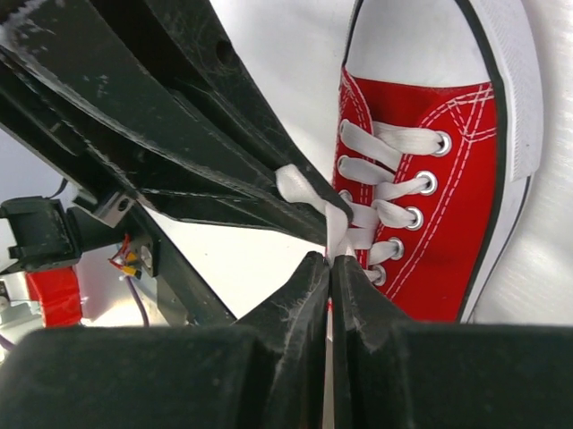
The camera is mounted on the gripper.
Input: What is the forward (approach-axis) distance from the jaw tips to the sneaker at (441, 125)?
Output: Something like 0.039 m.
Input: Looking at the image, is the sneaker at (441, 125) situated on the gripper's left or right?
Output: It's right for the sneaker at (441, 125).
